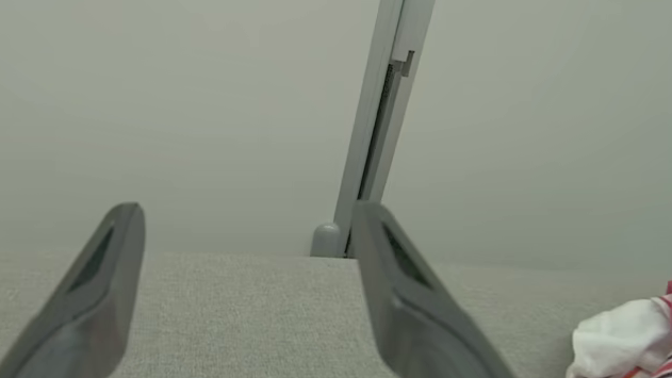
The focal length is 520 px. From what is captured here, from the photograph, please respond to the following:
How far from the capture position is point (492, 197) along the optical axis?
32.48 inches

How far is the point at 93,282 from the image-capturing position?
0.251ft

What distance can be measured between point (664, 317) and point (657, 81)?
0.563m

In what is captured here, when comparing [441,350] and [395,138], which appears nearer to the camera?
[441,350]

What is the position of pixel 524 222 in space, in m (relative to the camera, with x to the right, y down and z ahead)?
(0.287, 0.051, 0.857)

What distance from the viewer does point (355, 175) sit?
2.492 feet

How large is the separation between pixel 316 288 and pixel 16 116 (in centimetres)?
46.8

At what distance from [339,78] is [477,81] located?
0.193 metres

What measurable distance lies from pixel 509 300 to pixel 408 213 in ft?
1.215

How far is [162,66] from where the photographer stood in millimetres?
628

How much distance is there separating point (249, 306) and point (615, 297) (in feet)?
1.061

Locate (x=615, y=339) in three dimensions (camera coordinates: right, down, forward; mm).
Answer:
(166, 90, 338)

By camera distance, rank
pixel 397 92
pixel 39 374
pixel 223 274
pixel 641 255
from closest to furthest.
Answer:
pixel 39 374, pixel 223 274, pixel 397 92, pixel 641 255

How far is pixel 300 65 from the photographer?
672 mm

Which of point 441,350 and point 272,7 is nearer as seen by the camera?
point 441,350

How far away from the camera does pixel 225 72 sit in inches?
25.63

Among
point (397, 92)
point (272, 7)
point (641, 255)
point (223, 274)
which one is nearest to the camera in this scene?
point (223, 274)

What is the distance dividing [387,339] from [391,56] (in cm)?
65.7

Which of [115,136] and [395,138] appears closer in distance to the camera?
[115,136]

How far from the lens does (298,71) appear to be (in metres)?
0.674

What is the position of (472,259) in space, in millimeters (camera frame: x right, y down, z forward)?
(211, 111, 866)

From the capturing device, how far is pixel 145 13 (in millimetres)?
597

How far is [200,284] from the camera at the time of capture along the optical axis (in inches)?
14.71
